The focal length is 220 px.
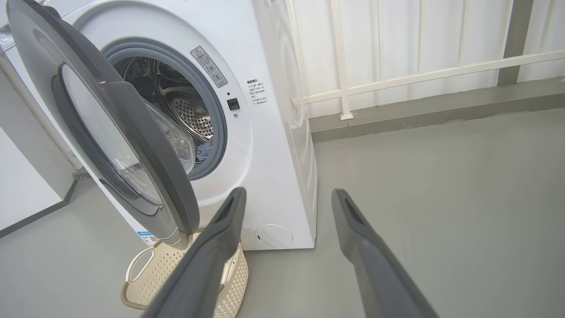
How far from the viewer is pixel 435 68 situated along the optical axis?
1028 millimetres

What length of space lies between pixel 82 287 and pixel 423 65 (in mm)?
1643

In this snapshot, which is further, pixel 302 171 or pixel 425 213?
pixel 425 213

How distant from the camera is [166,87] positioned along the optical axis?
715mm

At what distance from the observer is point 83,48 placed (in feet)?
0.73

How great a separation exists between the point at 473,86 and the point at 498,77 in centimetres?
11.7

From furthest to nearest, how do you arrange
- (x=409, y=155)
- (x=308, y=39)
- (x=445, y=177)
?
1. (x=308, y=39)
2. (x=409, y=155)
3. (x=445, y=177)

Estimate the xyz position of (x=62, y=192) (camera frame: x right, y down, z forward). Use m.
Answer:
(-1.298, 0.201, 1.227)

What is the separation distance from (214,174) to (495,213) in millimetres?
730

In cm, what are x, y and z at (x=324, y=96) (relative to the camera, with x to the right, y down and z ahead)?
(21.4, -30.9, 108.9)

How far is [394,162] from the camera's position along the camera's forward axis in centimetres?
86.5

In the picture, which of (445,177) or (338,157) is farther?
(338,157)

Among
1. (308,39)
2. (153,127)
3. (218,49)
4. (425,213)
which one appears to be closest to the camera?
(153,127)

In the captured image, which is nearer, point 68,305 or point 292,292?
point 292,292

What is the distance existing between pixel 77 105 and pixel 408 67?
1260 millimetres

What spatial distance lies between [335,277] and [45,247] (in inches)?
49.83

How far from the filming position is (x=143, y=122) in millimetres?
237

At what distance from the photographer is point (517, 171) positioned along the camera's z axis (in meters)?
0.64

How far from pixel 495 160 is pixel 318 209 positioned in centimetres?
63.5

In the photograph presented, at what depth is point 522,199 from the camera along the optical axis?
554mm

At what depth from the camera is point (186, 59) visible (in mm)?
391

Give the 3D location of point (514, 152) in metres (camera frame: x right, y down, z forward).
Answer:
(0.823, -0.022, 0.729)

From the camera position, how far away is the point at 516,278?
15.93 inches
